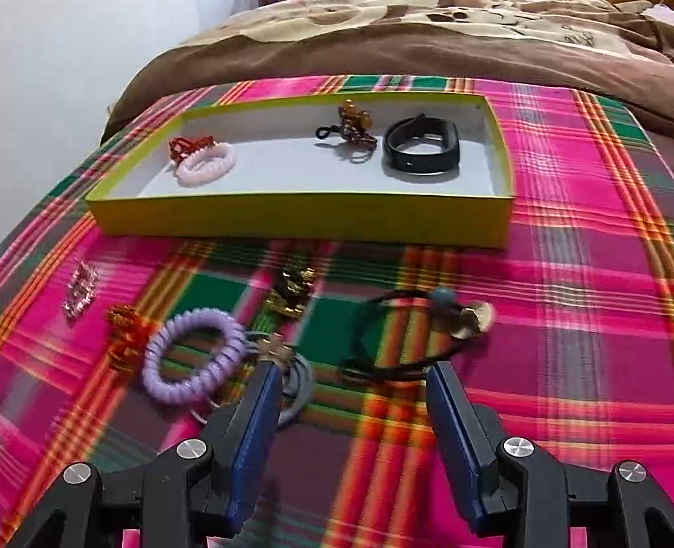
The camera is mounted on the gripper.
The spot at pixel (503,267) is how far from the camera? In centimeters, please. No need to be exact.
19 centimeters.
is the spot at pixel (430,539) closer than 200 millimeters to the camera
Yep.
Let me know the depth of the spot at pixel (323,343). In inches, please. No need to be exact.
Somewhere near 7 inches.
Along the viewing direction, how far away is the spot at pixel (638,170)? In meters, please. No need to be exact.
Maybe 0.24 meters.
